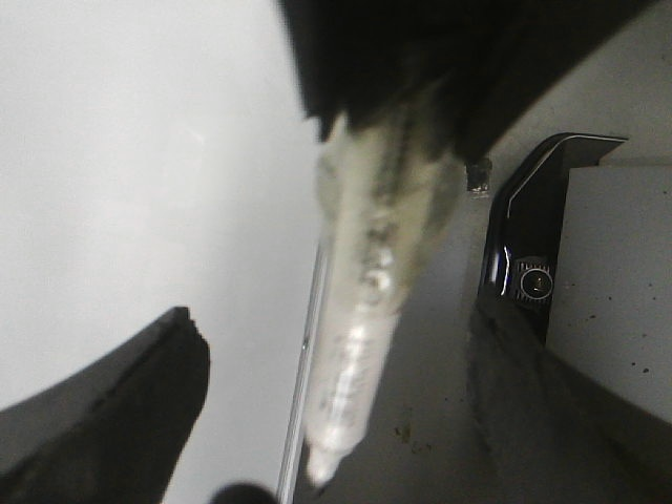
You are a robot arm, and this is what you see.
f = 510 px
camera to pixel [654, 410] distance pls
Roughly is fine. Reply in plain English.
22 inches, roughly.
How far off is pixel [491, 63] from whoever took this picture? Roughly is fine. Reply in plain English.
The camera is 3 inches from pixel [491, 63].
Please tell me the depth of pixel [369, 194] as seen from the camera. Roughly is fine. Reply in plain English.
4 inches or so.
